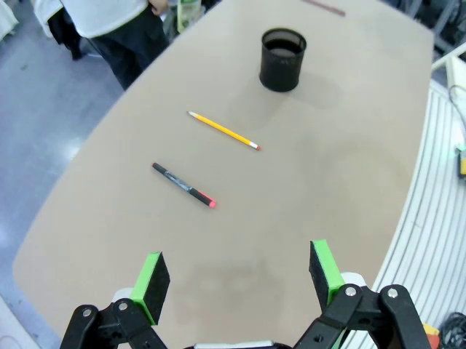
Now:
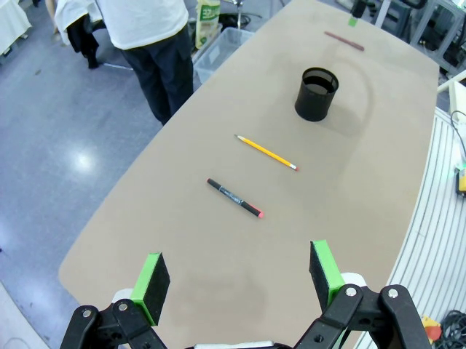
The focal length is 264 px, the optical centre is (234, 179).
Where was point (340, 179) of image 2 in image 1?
[313, 159]
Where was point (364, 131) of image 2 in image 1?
[344, 102]
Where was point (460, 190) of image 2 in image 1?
[462, 174]
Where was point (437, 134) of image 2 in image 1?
[434, 110]
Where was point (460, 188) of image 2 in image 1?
[462, 171]
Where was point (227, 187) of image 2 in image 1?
[174, 172]
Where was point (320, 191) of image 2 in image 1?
[287, 174]
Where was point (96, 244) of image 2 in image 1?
[43, 239]
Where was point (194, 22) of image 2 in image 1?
[175, 7]
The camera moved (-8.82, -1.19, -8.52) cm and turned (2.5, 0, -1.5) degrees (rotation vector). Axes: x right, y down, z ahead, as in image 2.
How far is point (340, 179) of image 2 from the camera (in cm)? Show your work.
Same point in image 1: (313, 159)
Lens distortion: too large to triangulate
Depth: about 53.9 cm
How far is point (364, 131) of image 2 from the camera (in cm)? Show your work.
Same point in image 1: (344, 102)
Lens distortion: too large to triangulate
Depth: about 58.4 cm
